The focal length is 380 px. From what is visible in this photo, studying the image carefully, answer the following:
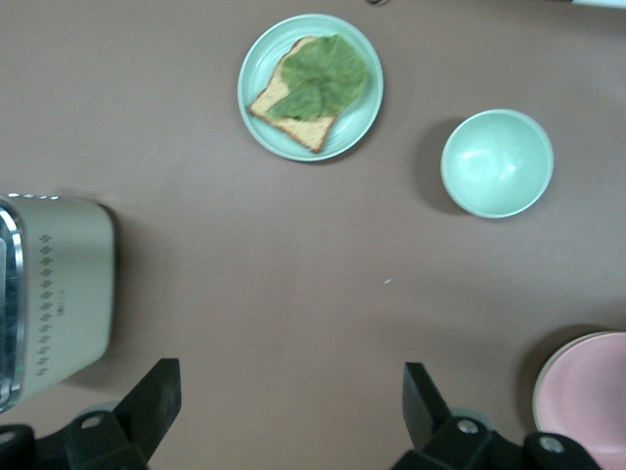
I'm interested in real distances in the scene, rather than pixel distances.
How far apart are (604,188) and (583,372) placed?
0.829ft

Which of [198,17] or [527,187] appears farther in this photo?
[198,17]

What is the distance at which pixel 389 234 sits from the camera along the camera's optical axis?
54.3 cm

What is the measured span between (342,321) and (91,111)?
1.621ft

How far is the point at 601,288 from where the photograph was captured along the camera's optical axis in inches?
20.52

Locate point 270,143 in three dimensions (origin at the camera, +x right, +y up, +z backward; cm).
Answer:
(-6.5, 13.6, -53.9)

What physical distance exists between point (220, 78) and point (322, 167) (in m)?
0.199

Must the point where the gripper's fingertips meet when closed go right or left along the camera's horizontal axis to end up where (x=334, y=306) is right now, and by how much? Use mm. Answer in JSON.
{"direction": "right", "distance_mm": 37}

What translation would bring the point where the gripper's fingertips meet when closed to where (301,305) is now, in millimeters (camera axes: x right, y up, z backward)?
(-11, -36, -394)

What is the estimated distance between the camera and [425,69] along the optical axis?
529 millimetres

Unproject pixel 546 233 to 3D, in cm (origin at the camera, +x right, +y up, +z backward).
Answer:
(32.1, 0.8, -52.5)

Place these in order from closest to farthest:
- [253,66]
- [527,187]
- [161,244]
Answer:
[527,187], [253,66], [161,244]

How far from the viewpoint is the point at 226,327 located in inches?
22.41

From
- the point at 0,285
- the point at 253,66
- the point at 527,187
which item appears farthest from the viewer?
the point at 253,66

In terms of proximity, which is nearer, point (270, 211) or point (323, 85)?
point (323, 85)

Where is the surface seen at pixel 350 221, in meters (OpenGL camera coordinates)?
(0.050, 0.025, -0.547)

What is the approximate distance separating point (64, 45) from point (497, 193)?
26.47 inches

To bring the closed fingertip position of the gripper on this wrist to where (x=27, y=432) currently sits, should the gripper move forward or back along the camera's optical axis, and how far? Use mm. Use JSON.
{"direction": "back", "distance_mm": 60}

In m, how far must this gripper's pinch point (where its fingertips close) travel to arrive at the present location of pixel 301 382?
0.427

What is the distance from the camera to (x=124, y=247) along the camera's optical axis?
0.577 metres

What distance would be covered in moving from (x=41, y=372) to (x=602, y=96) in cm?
79.9

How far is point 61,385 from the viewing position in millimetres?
596

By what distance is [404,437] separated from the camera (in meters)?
0.553

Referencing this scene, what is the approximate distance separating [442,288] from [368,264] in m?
0.111

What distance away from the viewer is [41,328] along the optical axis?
0.436 metres

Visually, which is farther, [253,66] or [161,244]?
[161,244]

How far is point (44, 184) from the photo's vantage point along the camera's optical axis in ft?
1.912
